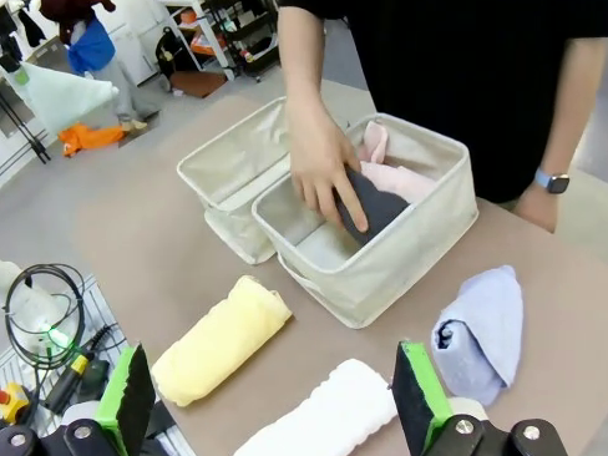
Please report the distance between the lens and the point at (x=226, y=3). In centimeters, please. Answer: 292.0 centimeters
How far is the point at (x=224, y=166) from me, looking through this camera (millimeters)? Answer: 892 millimeters
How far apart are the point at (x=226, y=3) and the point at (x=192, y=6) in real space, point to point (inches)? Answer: 9.5 inches
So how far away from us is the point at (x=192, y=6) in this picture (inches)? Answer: 112.6 inches
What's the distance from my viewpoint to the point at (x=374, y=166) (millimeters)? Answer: 725 millimeters
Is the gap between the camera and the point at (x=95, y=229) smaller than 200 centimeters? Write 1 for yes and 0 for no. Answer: 1
